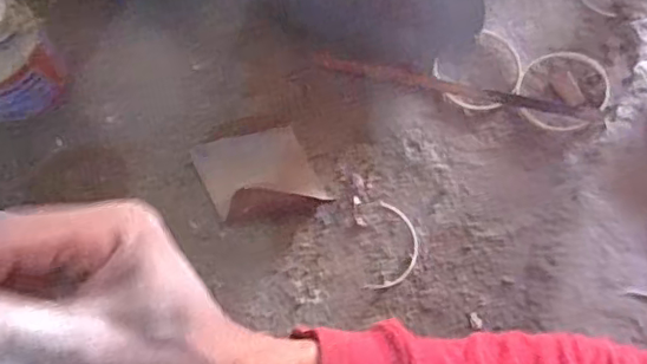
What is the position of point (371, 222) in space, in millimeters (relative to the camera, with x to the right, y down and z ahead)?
(47, 40, 663)

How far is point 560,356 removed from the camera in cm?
32.3

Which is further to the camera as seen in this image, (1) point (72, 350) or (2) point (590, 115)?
(2) point (590, 115)

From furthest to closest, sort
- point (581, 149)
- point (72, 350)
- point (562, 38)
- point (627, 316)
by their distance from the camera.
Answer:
point (562, 38) → point (581, 149) → point (627, 316) → point (72, 350)

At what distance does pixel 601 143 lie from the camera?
65.6cm

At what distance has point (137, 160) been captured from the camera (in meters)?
0.670

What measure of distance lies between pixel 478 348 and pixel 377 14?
1.478ft

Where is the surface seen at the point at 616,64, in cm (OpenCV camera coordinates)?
(30.7, -12.3, 71.0)

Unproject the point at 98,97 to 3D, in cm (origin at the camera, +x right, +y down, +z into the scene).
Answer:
(-22.7, -8.5, 68.5)

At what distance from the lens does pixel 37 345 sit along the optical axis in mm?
234

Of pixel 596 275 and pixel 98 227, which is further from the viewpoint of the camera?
pixel 596 275

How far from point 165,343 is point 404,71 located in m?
0.511

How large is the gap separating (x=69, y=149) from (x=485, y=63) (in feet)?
1.430

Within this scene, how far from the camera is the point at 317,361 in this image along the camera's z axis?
11.12 inches

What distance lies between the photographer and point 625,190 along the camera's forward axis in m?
0.646

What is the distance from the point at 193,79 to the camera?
2.220ft

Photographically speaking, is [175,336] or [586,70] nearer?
[175,336]

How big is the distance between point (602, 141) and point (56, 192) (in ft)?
1.747

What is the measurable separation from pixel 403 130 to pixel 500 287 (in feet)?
0.598

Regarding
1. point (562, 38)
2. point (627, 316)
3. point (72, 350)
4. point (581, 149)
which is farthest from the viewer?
point (562, 38)

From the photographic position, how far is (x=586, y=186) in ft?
2.137

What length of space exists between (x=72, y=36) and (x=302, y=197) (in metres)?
0.287

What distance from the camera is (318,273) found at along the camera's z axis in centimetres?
64.8
